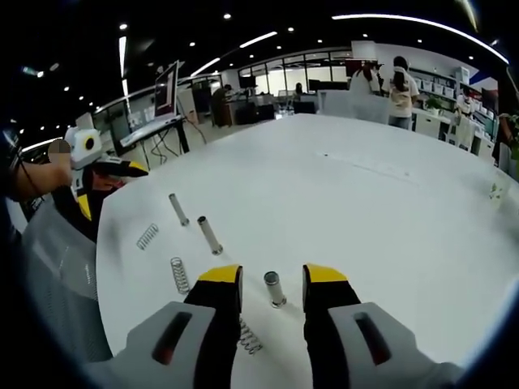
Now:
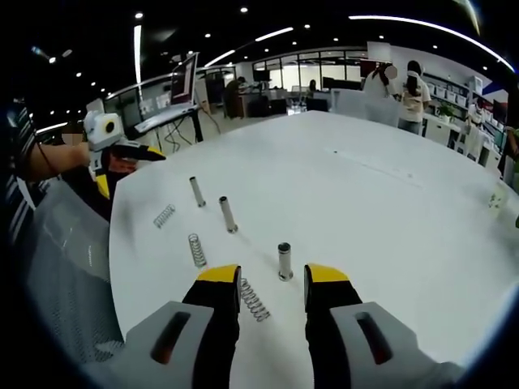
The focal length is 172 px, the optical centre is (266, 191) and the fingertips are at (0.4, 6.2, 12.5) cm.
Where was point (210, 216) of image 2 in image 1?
[193, 236]
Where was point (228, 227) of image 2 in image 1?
[212, 248]
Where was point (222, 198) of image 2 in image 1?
[201, 219]
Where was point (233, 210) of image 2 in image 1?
[214, 230]
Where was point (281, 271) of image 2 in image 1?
[273, 298]
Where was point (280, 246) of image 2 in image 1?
[266, 277]
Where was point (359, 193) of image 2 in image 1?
[354, 198]
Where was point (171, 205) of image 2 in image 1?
[154, 224]
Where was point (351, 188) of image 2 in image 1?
[345, 193]
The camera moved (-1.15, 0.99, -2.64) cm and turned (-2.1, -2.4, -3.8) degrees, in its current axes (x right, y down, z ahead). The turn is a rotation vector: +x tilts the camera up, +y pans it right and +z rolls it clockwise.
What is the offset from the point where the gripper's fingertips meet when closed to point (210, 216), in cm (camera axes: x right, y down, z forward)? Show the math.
Match in image 1: (193, 236)
Lens distortion: too large to triangulate
Estimated depth ≈ 27.5 cm
Right of the camera ≈ -9.4 cm
Down from the camera ≈ 4.2 cm
From the fingertips = (right, down, depth) - fingertips = (-9.4, 4.2, 27.5) - (0.4, 6.2, 12.5) = (-9.8, -2.0, 15.0) cm
If I closed now, would that point be between the fingertips? no
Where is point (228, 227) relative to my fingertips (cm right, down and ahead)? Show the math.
Match in image 1: (212, 248)
Lens distortion: too large to triangulate
Estimated depth ≈ 23.8 cm
Right of the camera ≈ -5.5 cm
Down from the camera ≈ 5.1 cm
From the fingertips = (right, down, depth) - fingertips = (-5.5, 5.1, 23.8) - (0.4, 6.2, 12.5) = (-5.9, -1.1, 11.3) cm
If I closed now, would that point be between the fingertips? no
